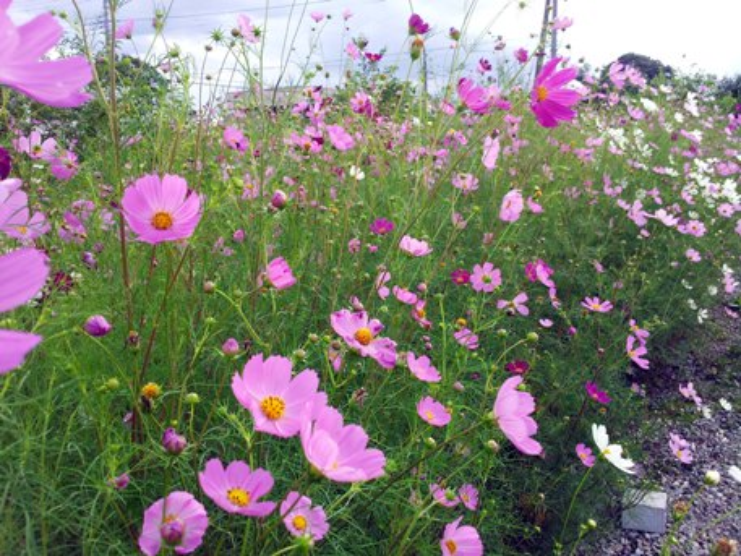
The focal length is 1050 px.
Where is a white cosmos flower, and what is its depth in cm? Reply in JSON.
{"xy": [612, 449], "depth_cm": 126.6}
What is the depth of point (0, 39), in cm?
59.0
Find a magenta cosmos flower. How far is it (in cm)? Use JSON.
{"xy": [276, 394], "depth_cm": 86.9}
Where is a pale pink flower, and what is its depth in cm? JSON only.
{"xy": [518, 417], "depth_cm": 93.9}
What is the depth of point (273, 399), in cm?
86.2
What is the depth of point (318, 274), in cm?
146.6
